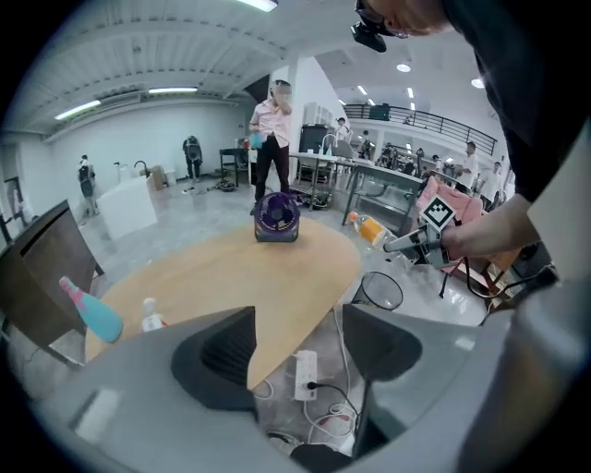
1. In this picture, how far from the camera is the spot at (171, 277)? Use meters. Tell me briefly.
0.33 meters.
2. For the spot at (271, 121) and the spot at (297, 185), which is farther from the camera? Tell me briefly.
The spot at (297, 185) is further away.
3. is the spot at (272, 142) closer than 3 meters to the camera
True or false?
True.
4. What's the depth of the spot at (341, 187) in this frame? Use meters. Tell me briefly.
Looks like 2.32 meters.
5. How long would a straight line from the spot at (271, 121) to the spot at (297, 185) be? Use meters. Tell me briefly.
They're about 1.27 meters apart.
